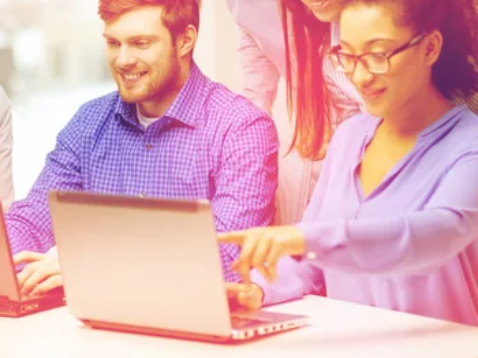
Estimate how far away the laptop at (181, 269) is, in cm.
270.1
